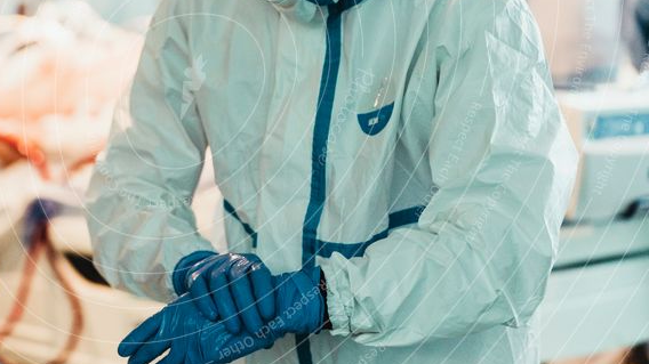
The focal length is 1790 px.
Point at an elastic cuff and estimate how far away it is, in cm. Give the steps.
Position in the image: (338, 299)
Edge pixels: (334, 264), (343, 334)
Span in pixels = √((343 - 334)² + (334 - 264)²) = 71 px
Physical span ≈ 8.7 cm
Depth = focal length · physical span / span in pixels = 1790 · 8.7 / 71 = 219.3 cm
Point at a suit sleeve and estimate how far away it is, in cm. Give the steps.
Position in the image: (471, 197)
Edge pixels: (416, 341), (536, 26)
Span in pixels = √((536 - 416)² + (341 - 26)²) = 337 px
Physical span ≈ 41.3 cm
Depth = focal length · physical span / span in pixels = 1790 · 41.3 / 337 = 219.4 cm
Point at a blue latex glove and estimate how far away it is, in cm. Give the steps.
Position in the image: (215, 337)
Edge pixels: (128, 362), (322, 300)
Span in pixels = √((322 - 128)² + (362 - 300)²) = 204 px
Physical span ≈ 25.7 cm
Depth = focal length · physical span / span in pixels = 1790 · 25.7 / 204 = 225.5 cm
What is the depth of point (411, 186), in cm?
234.8
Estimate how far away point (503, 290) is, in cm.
219.1
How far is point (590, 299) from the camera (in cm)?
316.0
